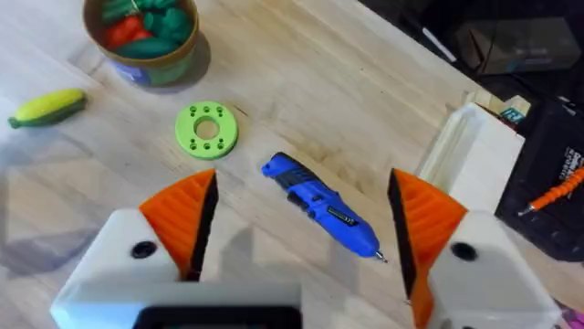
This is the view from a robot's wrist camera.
Q: The screwdriver at (318, 206) and the vegetable at (47, 108): distance, in centimeters?
A: approx. 38.7 centimetres
Q: Check whether the vegetable measures more than 2 centimetres from side to side.
A: yes
Q: The pale wooden box and the vegetable: which of them is farther from the lens?
A: the pale wooden box
